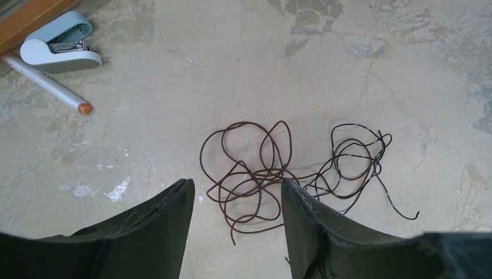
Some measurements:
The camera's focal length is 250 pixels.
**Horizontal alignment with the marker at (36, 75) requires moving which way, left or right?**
Left, as far as I can tell.

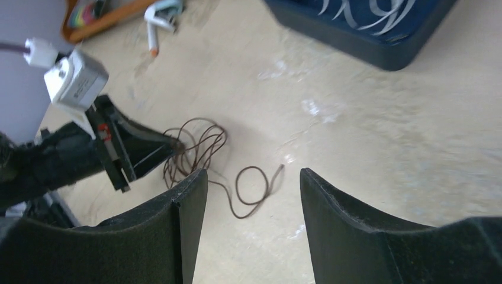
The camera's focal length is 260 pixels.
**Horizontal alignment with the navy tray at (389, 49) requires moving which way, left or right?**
Right, as far as I can tell.

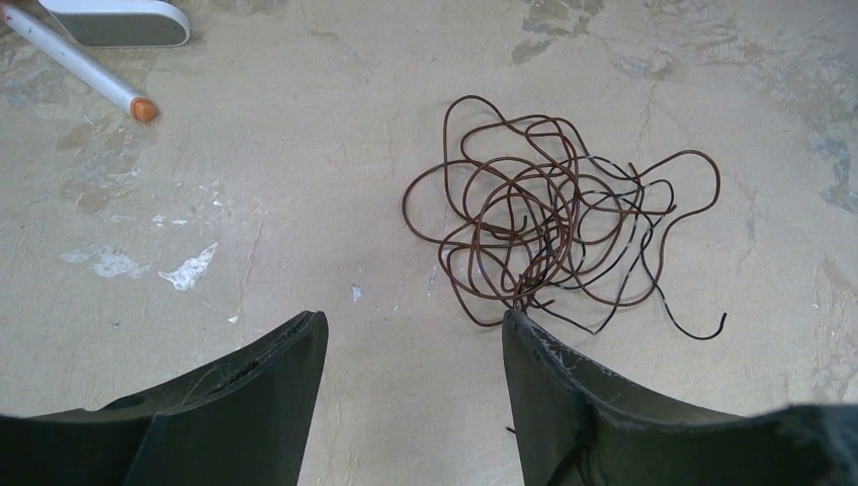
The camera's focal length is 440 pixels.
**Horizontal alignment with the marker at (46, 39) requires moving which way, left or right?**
Left, as far as I can tell.

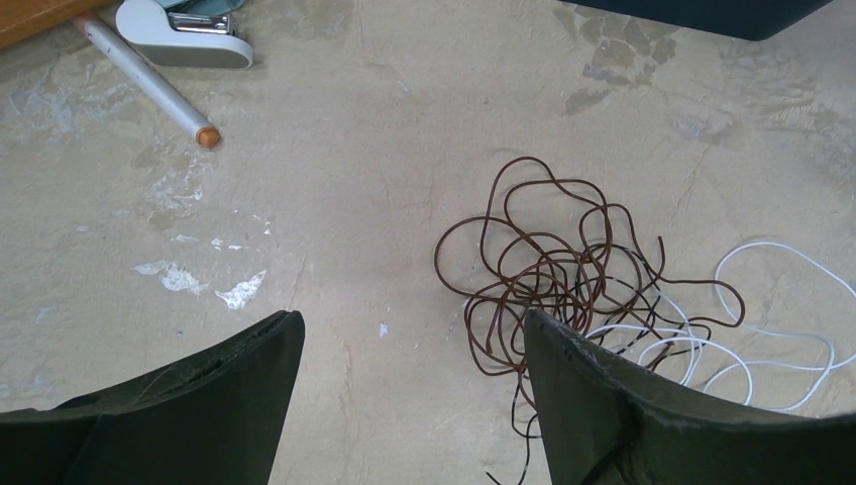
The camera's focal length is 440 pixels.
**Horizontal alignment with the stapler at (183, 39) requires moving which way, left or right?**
Left, as far as I can tell.

